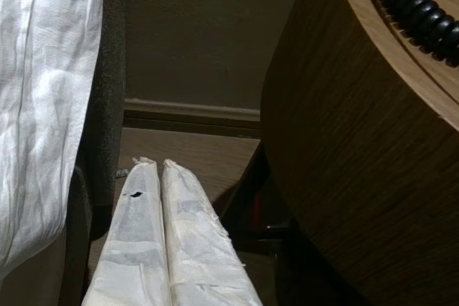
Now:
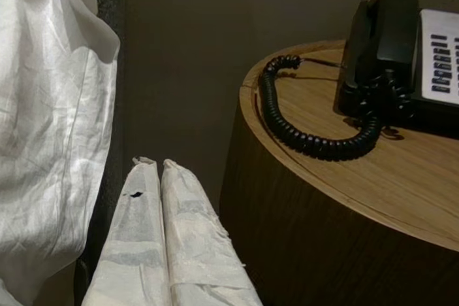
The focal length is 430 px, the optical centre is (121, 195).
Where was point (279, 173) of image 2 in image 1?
[399, 103]
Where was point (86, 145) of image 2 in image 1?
[59, 45]
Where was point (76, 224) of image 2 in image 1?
[48, 194]
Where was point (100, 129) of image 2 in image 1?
[82, 13]
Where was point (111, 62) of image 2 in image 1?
out of view
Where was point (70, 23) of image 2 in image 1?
out of view
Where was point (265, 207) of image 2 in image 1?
[352, 144]
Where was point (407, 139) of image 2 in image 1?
out of view
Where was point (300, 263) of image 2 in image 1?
[394, 233]
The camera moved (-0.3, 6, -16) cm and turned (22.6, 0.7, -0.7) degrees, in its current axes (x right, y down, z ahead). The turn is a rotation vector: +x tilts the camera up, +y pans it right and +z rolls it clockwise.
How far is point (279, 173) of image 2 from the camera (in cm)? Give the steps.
Match in image 1: (399, 103)
Lens distortion: small
Corrected for the turn = (399, 103) rotated by (-22.6, -0.7, 0.7) degrees = (391, 278)
Disparity in x = 391 - 279 = 112 px
Pixels from centre = 391 - 121 = 270 px
Depth = (focal length × move right - pixels from centre × move ahead) / disparity = (430 × (-0.3) - 270 × (-16)) / 112 = (-129 - (-4320)) / 112 = 4191 / 112 = 37.4 cm
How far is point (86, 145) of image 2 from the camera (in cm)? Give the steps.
Match in image 1: (59, 45)
Lens distortion: small
Corrected for the turn = (59, 45) rotated by (-22.6, -0.7, 0.7) degrees = (58, 219)
Disparity in y = 219 - 145 = 74 px
Pixels from centre = 219 - 195 = 24 px
Depth = (focal length × move down - pixels from centre × move ahead) / disparity = (430 × 6 - 24 × (-16)) / 74 = (2580 - (-384)) / 74 = 2964 / 74 = 40.1 cm
